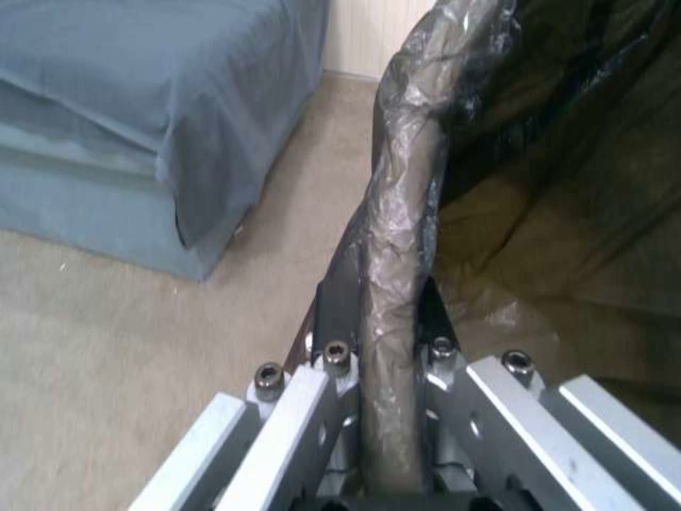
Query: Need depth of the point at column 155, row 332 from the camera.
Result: 58.1 cm.
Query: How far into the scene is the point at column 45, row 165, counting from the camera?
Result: 55.5 cm.
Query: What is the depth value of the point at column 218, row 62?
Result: 48.5 cm.
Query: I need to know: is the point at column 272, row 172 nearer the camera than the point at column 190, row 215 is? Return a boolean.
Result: False
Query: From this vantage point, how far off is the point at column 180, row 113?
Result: 42.3 cm.
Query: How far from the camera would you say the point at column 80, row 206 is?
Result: 59.8 cm.
